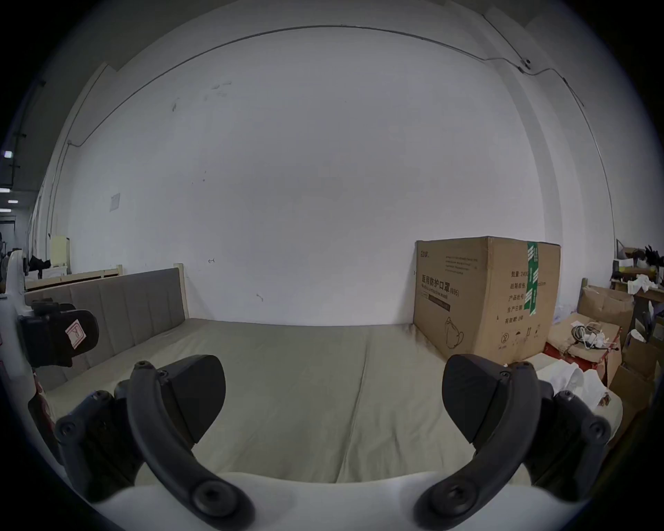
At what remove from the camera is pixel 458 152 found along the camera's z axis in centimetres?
102.2

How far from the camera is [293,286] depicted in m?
1.109

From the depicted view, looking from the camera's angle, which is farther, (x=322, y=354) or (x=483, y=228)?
(x=483, y=228)

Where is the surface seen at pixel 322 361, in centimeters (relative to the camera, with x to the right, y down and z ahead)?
(-3.6, 37.7, 71.4)

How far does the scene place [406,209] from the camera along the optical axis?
1069 mm

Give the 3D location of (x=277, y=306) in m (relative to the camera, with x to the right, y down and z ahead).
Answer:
(-0.322, 0.242, 1.119)

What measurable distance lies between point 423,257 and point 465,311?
45.7 centimetres

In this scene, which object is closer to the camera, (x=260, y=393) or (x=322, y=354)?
(x=260, y=393)

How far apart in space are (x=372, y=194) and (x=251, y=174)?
0.742 metres

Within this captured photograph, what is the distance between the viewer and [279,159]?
3.434 feet

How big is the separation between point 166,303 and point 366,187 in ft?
4.568

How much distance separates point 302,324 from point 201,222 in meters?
0.921

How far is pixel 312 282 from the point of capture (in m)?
1.107

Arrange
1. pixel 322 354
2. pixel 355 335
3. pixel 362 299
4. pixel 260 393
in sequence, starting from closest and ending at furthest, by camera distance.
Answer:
1. pixel 260 393
2. pixel 322 354
3. pixel 355 335
4. pixel 362 299

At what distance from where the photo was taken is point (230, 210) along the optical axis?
3.516 ft

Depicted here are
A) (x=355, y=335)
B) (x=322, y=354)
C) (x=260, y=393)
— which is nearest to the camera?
(x=260, y=393)

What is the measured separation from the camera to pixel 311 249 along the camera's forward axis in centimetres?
109.2

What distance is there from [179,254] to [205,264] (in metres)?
0.248

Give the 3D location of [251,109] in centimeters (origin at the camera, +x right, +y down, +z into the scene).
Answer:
(-55.8, -109.5, 100.8)

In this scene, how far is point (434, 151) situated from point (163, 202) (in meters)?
1.949

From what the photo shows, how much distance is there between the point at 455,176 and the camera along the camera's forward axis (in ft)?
3.415

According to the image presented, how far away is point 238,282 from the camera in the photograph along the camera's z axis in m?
1.109
